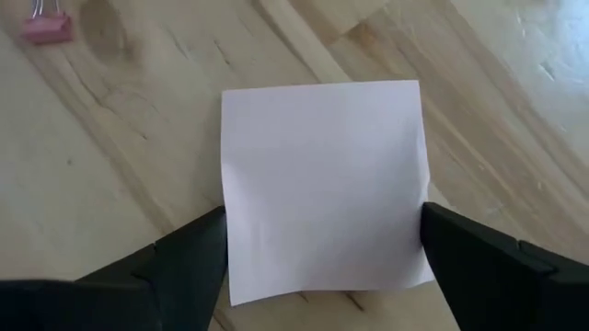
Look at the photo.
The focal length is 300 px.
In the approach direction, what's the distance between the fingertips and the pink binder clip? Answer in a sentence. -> Along the gripper's pointing direction, the pink binder clip lies ahead of the fingertips by 3 centimetres.
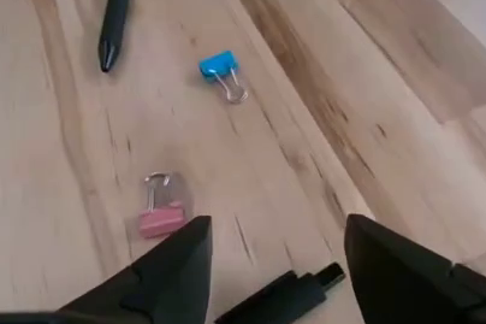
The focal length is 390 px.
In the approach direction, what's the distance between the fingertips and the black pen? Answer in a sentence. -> Along the gripper's pointing direction, the black pen lies ahead of the fingertips by 9 centimetres.
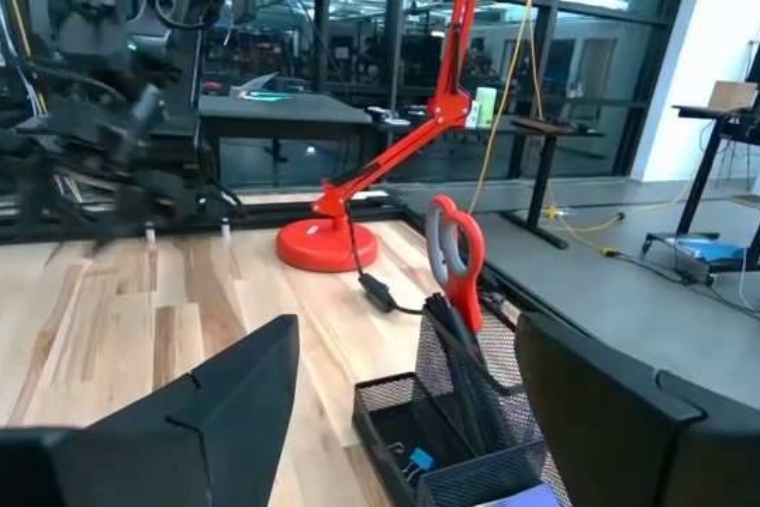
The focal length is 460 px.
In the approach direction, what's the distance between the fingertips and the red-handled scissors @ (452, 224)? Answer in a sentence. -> Along the gripper's pointing direction, the red-handled scissors lie ahead of the fingertips by 24 centimetres.
